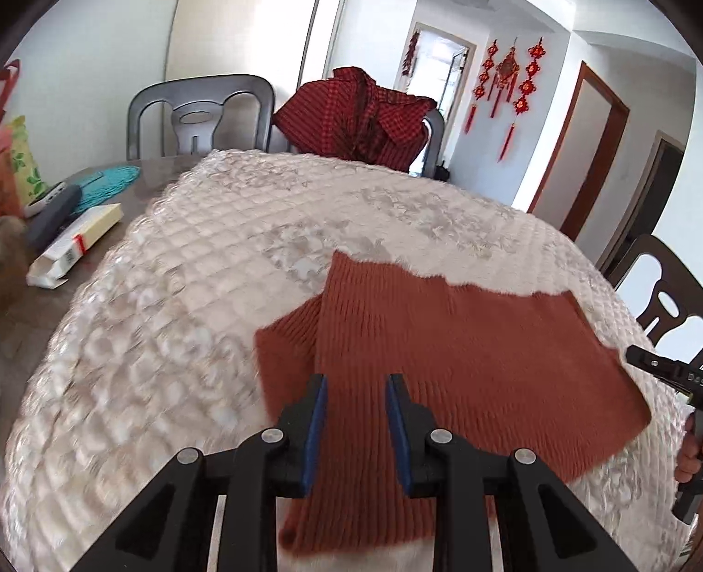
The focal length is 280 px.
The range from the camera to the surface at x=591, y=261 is 2.211 m.
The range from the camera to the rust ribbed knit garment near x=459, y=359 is 0.175 m.
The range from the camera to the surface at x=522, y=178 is 1.967 m.
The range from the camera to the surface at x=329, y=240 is 0.286 m.
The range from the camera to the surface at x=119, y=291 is 0.176 m.
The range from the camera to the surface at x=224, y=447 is 0.118 m.
